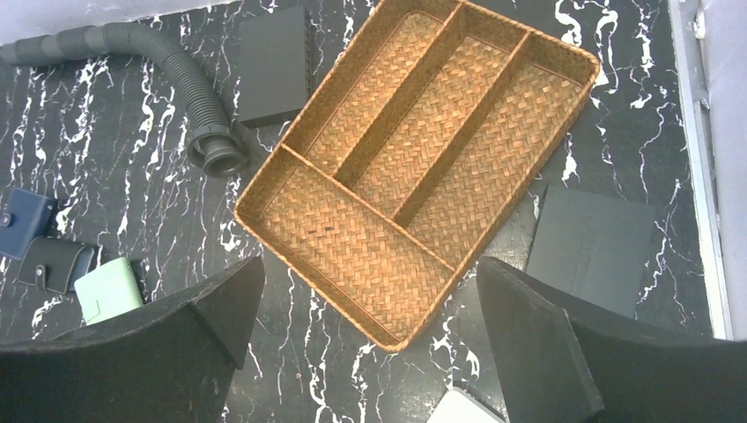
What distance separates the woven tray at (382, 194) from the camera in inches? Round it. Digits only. 18
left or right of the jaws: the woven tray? right
